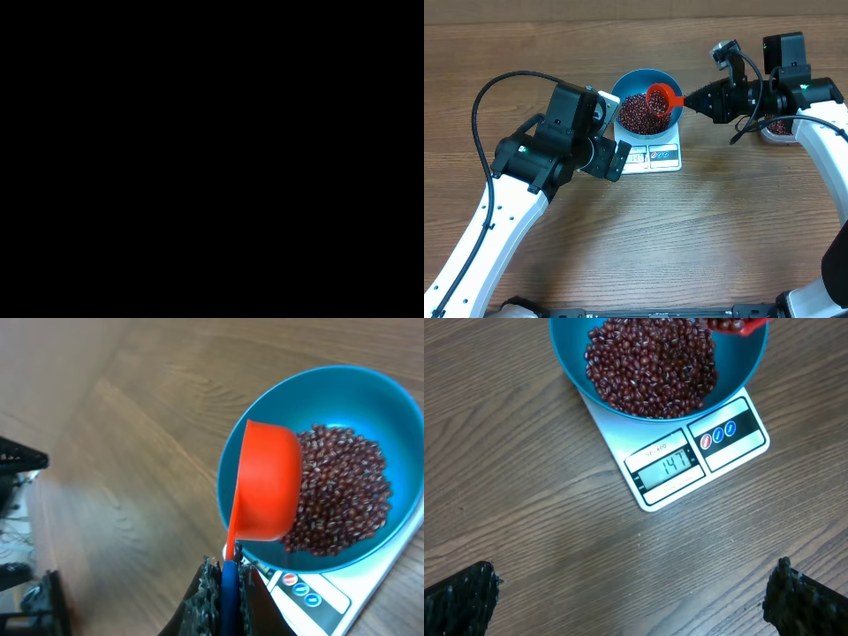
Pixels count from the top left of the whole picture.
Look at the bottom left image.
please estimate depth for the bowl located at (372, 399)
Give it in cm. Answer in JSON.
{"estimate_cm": 22.1}
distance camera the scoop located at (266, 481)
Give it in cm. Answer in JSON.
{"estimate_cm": 13.1}
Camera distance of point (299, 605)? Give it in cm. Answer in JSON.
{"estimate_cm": 26.1}
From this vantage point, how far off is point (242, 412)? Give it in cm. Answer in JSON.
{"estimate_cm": 42.6}
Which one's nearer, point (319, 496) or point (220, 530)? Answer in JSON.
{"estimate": "point (319, 496)"}
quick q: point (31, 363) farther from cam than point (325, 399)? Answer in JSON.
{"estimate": true}
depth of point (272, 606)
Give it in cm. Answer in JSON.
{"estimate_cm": 6.5}
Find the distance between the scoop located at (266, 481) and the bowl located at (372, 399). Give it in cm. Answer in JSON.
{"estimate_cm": 15.3}
